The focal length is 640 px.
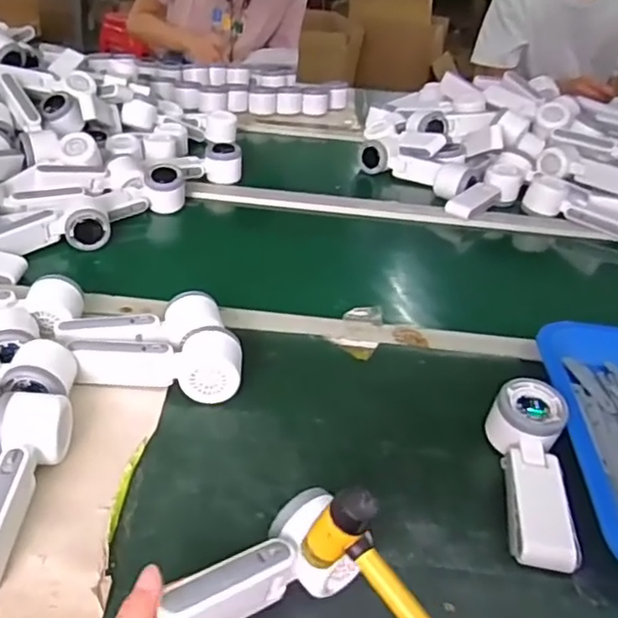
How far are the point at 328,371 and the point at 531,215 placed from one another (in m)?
0.567

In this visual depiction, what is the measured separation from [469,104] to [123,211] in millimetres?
706

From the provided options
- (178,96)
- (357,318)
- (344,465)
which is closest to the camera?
(344,465)

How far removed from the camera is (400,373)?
0.692 m

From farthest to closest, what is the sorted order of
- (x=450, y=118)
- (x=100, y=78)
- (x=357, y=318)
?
1. (x=450, y=118)
2. (x=100, y=78)
3. (x=357, y=318)

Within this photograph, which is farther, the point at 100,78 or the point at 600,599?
the point at 100,78

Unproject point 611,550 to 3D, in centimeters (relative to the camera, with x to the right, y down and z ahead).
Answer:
(22.0, 17.7, 49.9)

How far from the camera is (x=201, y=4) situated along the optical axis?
1.695 meters

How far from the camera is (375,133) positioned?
4.030 feet

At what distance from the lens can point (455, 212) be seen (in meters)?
1.023

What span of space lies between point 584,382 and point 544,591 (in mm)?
266

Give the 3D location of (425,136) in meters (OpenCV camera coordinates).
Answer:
(0.199, -0.301, 1.153)

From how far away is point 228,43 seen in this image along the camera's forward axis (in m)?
1.771

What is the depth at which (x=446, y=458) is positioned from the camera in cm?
61.1

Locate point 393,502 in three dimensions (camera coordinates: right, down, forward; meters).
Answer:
(0.069, 0.162, 0.547)

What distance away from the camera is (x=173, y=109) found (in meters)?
1.200

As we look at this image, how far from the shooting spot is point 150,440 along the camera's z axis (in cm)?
56.1

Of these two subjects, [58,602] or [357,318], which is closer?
[58,602]

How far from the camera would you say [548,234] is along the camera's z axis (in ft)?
3.492

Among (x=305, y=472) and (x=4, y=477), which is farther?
(x=305, y=472)

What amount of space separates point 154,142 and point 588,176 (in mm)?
718

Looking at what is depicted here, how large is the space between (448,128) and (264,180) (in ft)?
1.999

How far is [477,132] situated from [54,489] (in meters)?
0.912
